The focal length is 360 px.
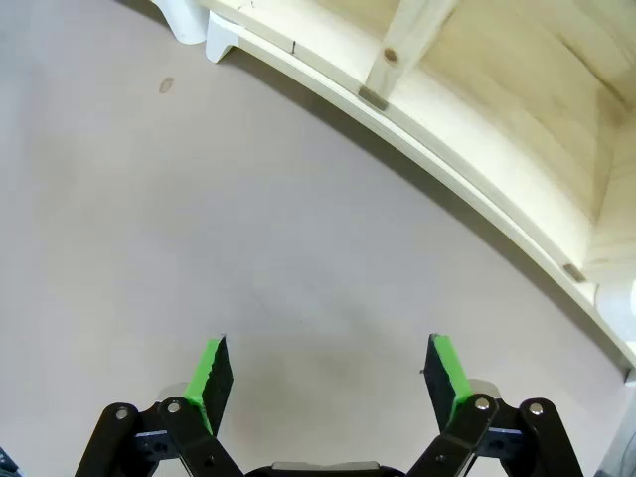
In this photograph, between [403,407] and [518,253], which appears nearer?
[403,407]

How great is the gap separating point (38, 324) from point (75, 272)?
57 millimetres

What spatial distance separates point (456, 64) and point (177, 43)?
0.236 metres

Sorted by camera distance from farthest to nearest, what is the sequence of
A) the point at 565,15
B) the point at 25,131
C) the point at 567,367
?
1. the point at 567,367
2. the point at 25,131
3. the point at 565,15

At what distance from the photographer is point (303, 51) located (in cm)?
21.2

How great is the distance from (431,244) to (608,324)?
172mm

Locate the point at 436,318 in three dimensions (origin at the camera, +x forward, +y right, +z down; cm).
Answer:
(26.2, 9.0, 5.5)

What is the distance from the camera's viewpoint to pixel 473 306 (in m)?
0.267

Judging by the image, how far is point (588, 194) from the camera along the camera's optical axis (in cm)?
22.3

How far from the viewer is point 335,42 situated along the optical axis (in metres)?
0.211

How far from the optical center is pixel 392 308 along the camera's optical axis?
10.20 inches

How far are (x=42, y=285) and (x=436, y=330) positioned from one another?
12.33 inches

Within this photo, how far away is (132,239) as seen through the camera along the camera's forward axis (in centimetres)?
24.3

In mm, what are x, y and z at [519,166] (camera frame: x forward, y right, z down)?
(217, 138, -55)

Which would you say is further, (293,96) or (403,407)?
(293,96)

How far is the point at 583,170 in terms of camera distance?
225 millimetres

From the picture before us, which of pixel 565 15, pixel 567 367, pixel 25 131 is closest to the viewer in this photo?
pixel 565 15

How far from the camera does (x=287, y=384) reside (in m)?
0.242

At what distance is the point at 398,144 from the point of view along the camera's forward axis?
23.7cm

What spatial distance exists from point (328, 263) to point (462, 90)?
156 mm

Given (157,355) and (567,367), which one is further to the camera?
(567,367)

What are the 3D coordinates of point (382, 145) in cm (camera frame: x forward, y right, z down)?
(27.7, 5.1, -8.0)

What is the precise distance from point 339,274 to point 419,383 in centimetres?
10.4
